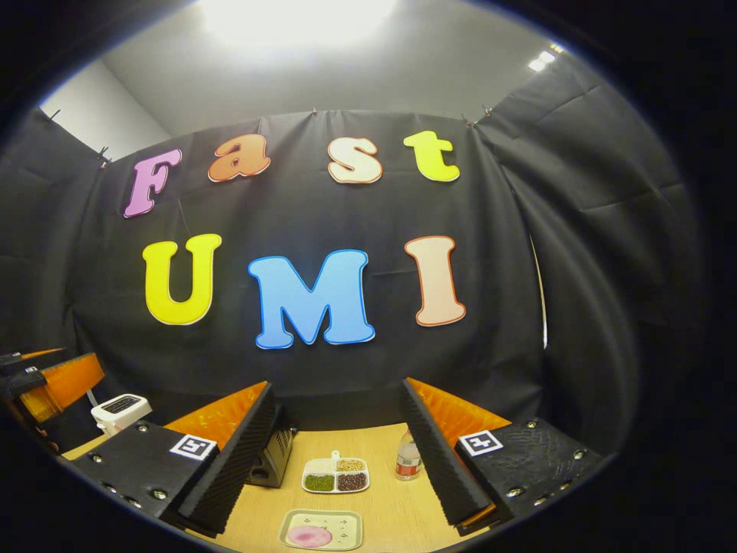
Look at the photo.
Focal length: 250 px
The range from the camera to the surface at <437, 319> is 0.691 m.
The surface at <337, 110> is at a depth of 0.783 m.
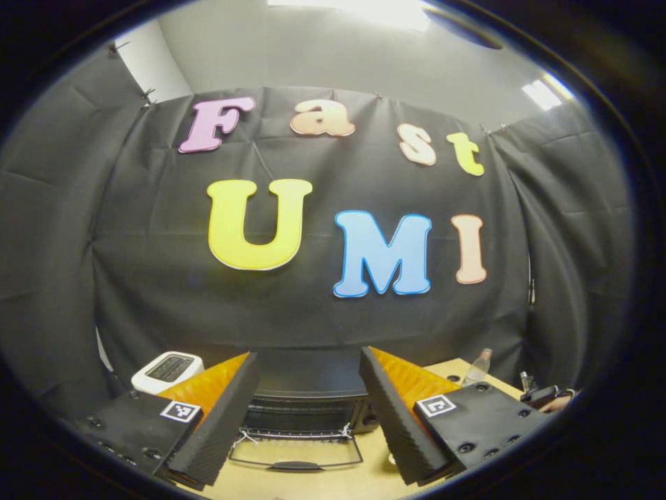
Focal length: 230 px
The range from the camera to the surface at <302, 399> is 0.322 m.
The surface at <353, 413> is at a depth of 0.347 m.
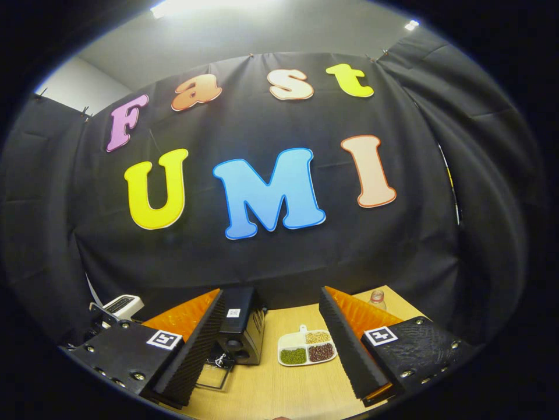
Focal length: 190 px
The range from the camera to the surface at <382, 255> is 0.610 m.
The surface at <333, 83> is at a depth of 0.595 m.
